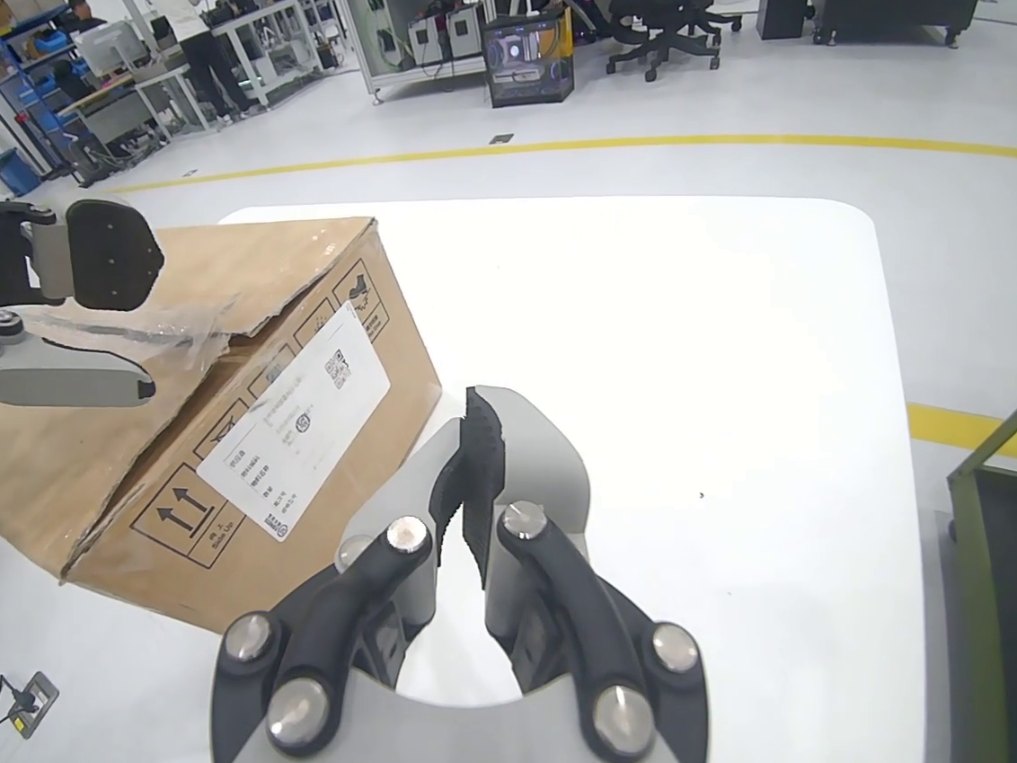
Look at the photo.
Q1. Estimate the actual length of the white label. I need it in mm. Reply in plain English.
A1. My estimate is 123 millimeters.

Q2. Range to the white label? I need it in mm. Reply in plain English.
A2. 235 millimeters, roughly.

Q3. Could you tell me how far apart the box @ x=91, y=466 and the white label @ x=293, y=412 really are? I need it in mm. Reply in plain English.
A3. Roughly 90 millimeters in a straight line.

